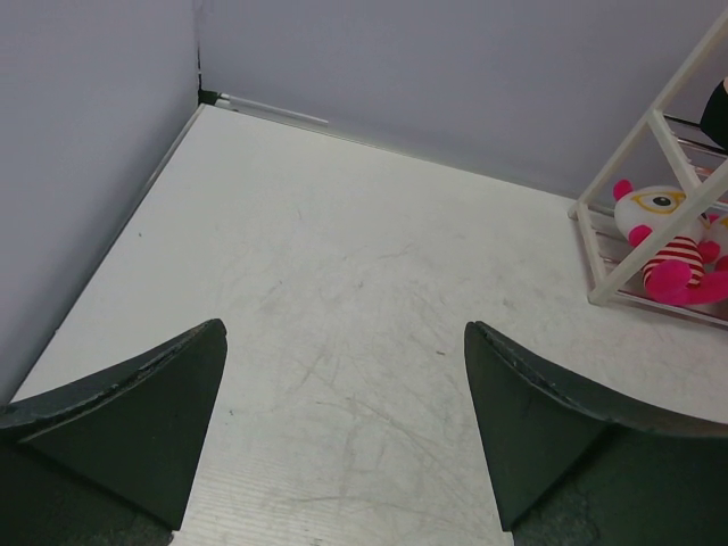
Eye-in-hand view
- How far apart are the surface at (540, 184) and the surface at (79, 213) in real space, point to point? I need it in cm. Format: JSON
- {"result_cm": 69.4}
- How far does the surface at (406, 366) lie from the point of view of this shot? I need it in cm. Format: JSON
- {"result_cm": 48.9}
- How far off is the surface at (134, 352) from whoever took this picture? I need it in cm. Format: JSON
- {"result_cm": 43.5}
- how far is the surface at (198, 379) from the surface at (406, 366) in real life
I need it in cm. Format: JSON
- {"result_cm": 38.3}
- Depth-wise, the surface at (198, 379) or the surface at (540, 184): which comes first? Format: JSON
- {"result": "surface at (198, 379)"}
